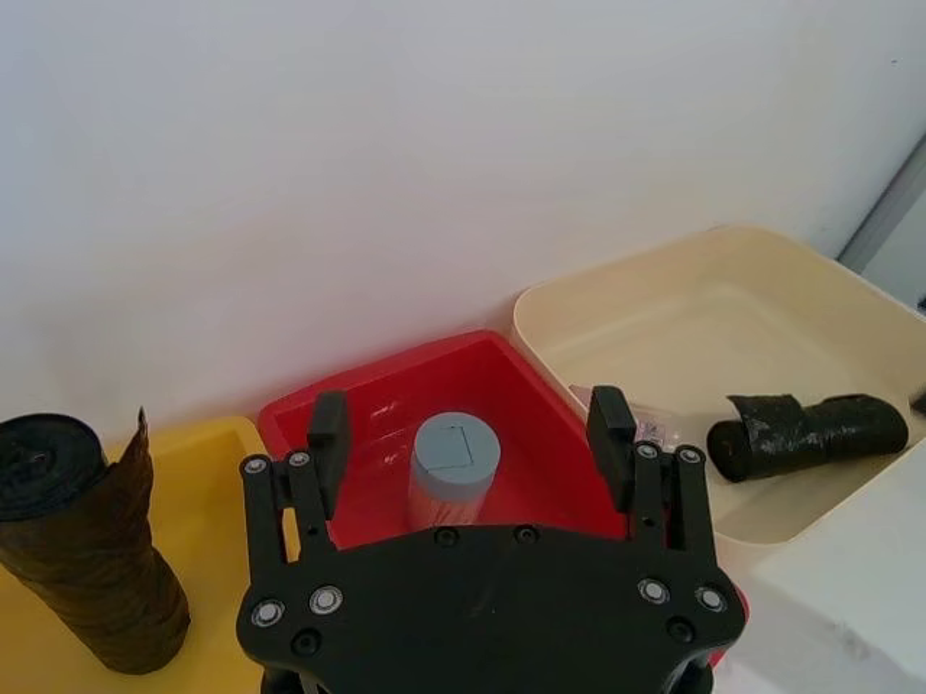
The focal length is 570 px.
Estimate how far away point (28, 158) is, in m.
0.22
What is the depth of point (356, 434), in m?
0.41
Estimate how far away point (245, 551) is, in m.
0.35
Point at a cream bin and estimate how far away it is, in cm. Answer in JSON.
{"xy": [680, 313], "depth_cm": 60.9}
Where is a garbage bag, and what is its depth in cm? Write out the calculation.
Pixel: (808, 434)
Edges: (707, 440), (908, 431)
Apparent size = √((908 − 707)² + (440 − 431)²) = 201 px
Actual size ≈ 16.3 cm
Distance = focal length × actual size / apparent size = 570 × 16.3 / 201 = 46.2 cm
